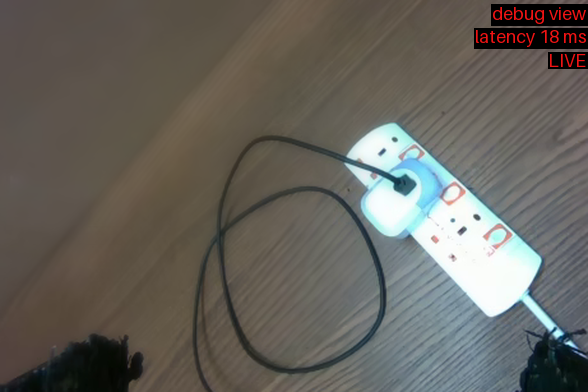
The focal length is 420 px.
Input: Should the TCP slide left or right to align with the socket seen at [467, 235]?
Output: right
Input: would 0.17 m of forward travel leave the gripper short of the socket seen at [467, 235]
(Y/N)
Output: Y
